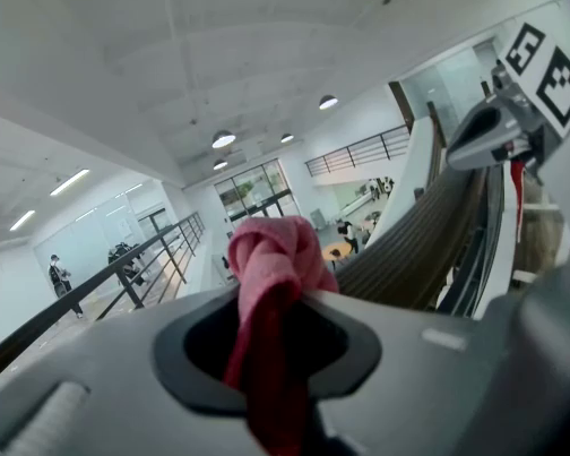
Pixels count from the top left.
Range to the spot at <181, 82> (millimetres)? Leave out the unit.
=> 2182
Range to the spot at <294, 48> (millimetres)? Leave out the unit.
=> 2577
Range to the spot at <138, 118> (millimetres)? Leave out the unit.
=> 2093
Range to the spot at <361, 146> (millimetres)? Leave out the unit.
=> 5241
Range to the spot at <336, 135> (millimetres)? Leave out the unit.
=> 5936
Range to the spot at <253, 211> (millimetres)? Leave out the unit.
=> 7978
